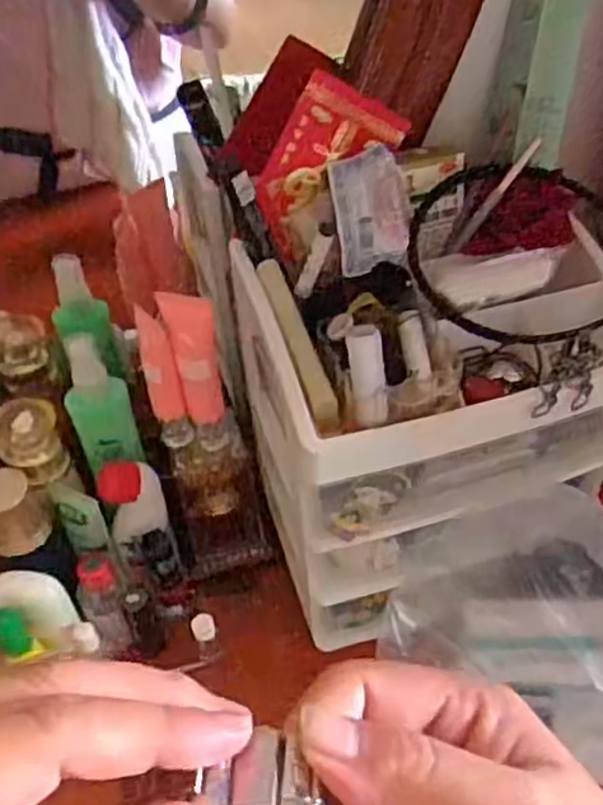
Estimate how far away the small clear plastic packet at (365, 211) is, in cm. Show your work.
Opposite edges: (376, 144), (393, 263)
True size ≈ 7.5 cm
Size in the image = √((393 - 376)² + (263 - 144)²) = 120 px
Focal length ≈ 780 px
Distance from the camera = focal length × true size / size in the image = 780 × 7.5 / 120 = 48.8 cm
